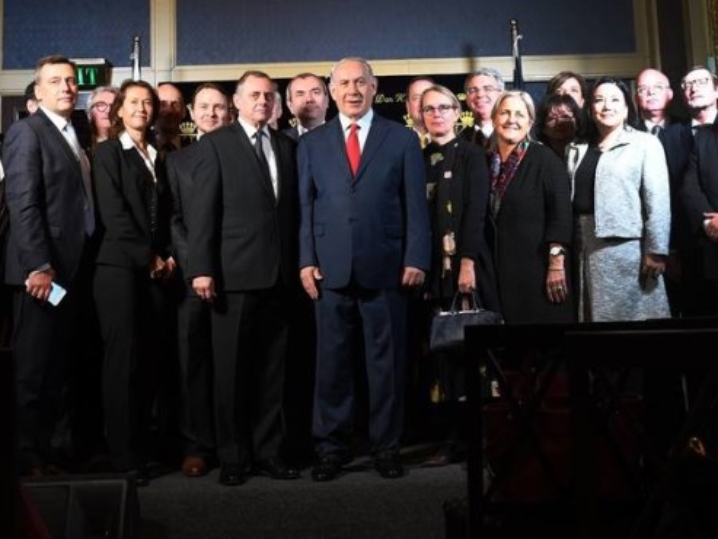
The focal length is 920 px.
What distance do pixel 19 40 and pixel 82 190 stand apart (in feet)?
10.8

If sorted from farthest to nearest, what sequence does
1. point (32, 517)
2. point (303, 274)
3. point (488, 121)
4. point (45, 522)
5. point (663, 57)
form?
point (663, 57) → point (488, 121) → point (303, 274) → point (45, 522) → point (32, 517)

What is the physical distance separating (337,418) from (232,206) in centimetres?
82

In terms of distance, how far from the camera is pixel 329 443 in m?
3.02

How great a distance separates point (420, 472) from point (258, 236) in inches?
37.9

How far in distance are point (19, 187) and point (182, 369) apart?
83 cm

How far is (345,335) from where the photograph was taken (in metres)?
3.10

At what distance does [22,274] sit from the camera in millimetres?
3067

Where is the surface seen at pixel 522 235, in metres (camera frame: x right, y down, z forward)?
(0.60, -0.13, 3.36)

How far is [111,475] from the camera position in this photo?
2.32m

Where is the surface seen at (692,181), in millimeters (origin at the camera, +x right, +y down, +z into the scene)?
(1290, -341, 3547)

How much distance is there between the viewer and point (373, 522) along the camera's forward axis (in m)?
2.47

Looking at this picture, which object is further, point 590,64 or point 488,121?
point 590,64

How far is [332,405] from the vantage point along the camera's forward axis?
10.1ft

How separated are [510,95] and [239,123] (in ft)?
3.32

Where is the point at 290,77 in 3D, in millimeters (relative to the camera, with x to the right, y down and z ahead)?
(-445, -1246, 5992)

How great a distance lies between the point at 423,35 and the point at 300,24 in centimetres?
81

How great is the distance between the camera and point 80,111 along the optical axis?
220 inches

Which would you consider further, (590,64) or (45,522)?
(590,64)

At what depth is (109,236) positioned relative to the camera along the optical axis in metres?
3.24

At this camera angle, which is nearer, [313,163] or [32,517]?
[32,517]

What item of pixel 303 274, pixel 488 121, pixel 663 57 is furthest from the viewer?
pixel 663 57

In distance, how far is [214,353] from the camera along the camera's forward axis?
3.16 m
